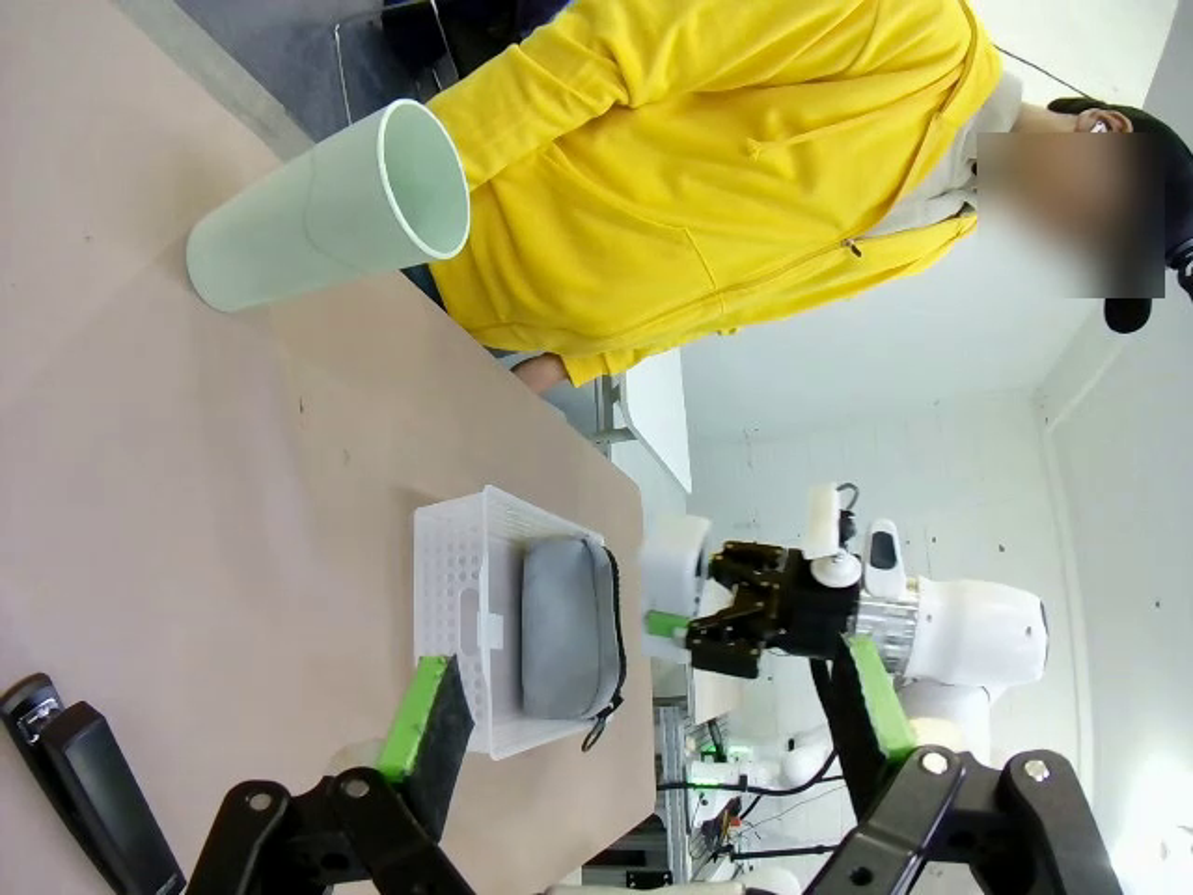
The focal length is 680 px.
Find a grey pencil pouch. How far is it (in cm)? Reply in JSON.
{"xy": [573, 651], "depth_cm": 63.9}
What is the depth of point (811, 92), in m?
0.532
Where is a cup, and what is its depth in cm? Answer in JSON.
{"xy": [375, 200], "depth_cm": 28.6}
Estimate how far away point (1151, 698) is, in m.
1.977
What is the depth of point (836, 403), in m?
3.160
